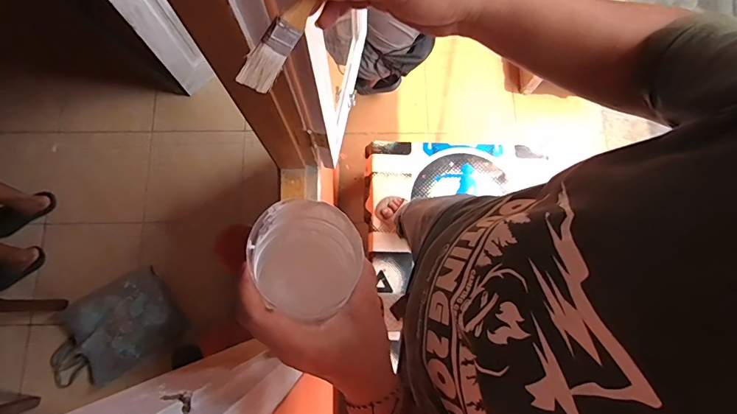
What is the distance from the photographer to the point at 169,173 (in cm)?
172.4

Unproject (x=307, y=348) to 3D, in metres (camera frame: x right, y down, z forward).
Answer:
(-0.044, 0.102, 0.295)

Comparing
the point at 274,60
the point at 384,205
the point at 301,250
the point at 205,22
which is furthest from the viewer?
the point at 384,205

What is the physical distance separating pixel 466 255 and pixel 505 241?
0.05 meters

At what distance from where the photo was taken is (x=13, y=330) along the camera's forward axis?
1.56 meters

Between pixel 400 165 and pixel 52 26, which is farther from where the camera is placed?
pixel 52 26

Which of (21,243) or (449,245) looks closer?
(449,245)

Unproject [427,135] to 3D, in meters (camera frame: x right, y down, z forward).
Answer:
(0.263, -0.318, 1.814)

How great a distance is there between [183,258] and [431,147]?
106.2cm

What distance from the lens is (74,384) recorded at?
1506 mm

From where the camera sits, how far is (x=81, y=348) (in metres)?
1.52

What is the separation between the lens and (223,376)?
400 mm

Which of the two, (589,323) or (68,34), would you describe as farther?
(68,34)

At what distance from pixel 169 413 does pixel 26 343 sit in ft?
5.88

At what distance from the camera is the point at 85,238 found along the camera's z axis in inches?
65.29

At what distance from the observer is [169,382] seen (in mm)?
347

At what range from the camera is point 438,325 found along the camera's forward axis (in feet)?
1.14

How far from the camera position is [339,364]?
1.012ft

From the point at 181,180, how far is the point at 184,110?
303 millimetres

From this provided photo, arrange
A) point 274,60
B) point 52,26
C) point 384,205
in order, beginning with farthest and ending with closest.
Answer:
point 52,26, point 384,205, point 274,60

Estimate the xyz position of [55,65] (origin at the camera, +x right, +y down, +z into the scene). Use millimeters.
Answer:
(-1324, -597, 1732)

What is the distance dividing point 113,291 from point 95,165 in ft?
1.86

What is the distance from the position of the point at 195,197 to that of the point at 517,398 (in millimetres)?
1653
